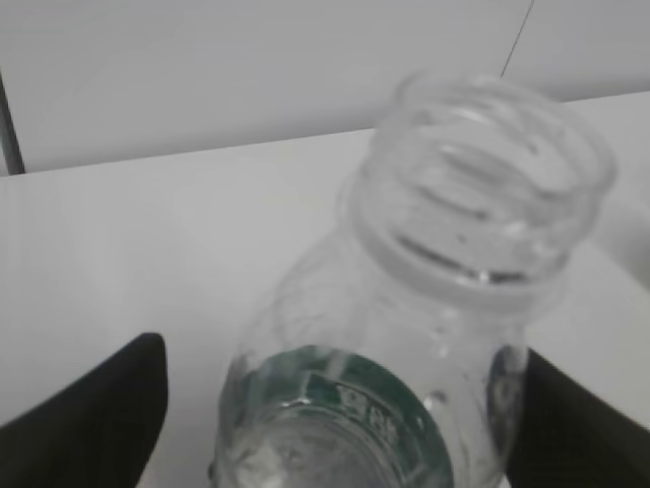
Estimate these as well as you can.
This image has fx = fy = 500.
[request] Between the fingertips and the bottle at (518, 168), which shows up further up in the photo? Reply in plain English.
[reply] In the photo, the bottle at (518, 168) appears further up.
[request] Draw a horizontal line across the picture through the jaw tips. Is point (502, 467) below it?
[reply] Yes.
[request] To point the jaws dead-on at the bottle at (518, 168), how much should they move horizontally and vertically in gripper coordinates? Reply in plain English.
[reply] It's 6.1 inches right and 1.2 inches down.
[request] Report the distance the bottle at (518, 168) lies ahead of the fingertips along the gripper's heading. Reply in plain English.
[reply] Estimated 11.8 inches.
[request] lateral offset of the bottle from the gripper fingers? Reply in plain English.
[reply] Estimate: 6.1 inches right.
